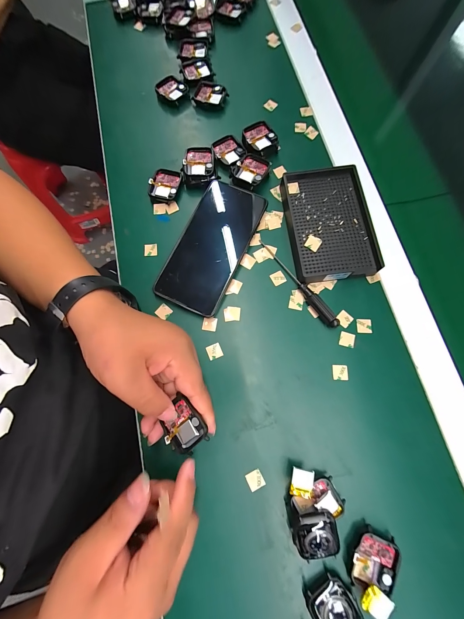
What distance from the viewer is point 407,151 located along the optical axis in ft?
2.919

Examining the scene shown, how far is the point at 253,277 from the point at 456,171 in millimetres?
1110

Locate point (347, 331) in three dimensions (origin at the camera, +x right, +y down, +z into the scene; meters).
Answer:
(0.128, 0.024, 0.275)

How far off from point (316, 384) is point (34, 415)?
25.6 centimetres

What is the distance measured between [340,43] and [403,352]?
0.851 m

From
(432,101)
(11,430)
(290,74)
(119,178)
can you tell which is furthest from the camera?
(432,101)

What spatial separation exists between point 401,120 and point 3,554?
4.001ft

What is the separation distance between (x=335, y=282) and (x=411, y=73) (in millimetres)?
796

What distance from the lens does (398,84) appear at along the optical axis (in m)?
0.702

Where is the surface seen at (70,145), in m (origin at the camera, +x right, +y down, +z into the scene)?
(-0.443, -0.451, 0.681)

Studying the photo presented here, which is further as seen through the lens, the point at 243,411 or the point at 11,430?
the point at 243,411

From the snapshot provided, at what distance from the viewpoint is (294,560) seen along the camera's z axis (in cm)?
22.5

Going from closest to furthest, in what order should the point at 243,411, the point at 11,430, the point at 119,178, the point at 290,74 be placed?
the point at 11,430, the point at 243,411, the point at 119,178, the point at 290,74

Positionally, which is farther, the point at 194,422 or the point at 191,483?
the point at 194,422

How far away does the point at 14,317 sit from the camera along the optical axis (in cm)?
19.5

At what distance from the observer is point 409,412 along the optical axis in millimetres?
251

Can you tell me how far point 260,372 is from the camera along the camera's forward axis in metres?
0.268

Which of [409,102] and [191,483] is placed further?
[409,102]

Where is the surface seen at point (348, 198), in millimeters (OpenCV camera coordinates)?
(141, -134, 300)

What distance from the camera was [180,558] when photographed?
0.177 m

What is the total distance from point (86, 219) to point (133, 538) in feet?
3.539

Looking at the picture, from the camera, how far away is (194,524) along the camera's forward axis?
0.194 m

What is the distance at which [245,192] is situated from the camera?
0.995 feet
